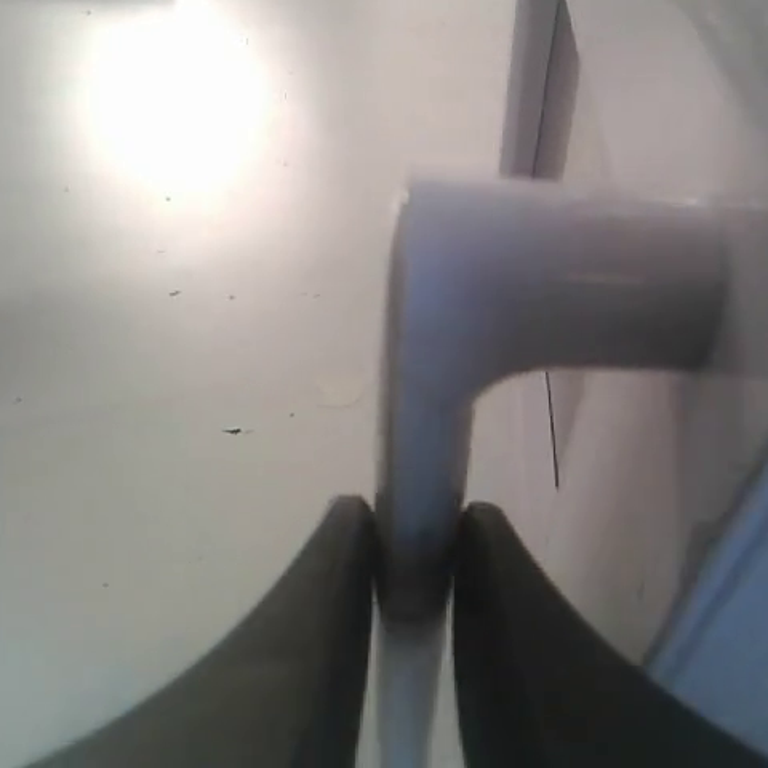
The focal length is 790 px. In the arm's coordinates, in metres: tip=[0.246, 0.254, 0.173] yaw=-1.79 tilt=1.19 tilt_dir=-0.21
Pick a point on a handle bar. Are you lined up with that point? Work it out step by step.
Handle bar: pixel (424, 464)
Going straight down, the gripper lands at: (410, 560)
Error right in the picture ≈ 0.001 m
Error up in the picture ≈ -0.001 m
Picture right, in the arm's axes = (cos(yaw), sin(yaw)) = (cos(-1.79), sin(-1.79)) = (-0.217, -0.976)
Picture up, in the arm's axes = (-sin(yaw), cos(yaw)) = (0.976, -0.217)
Move = error right · picture right + error up · picture up = 0.001 · (-0.217, -0.976) + (-0.001) · (0.976, -0.217) = (-0.001, -0.001) m
Target = tip + move = (0.246, 0.254) + (-0.001, -0.001) = (0.245, 0.253) m
Length of the move = √((-0.001)² + (-0.001)²) = 0.001 m
Lined up (within 0.02 m)? 0.001 < 0.02, so yes
